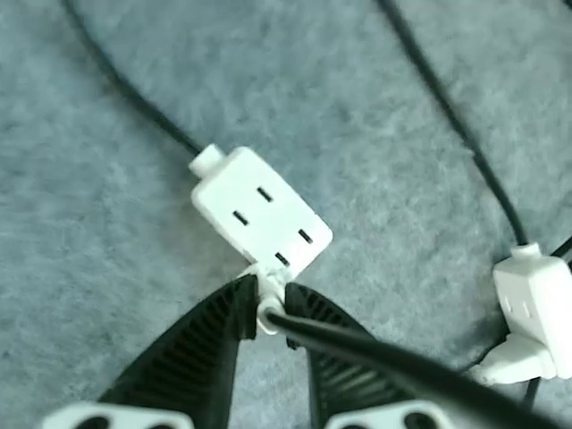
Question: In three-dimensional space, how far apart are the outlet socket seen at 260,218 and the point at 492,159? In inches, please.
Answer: Approximately 4.4 inches.

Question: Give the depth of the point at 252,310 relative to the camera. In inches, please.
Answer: The point at 252,310 sits about 4.8 inches away.

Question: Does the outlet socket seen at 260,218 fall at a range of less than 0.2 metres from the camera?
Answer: yep

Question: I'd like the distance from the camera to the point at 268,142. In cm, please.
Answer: 15.7 centimetres or so.

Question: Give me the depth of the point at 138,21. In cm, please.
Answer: It's roughly 14.2 centimetres from the lens.

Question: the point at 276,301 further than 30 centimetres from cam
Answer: nope

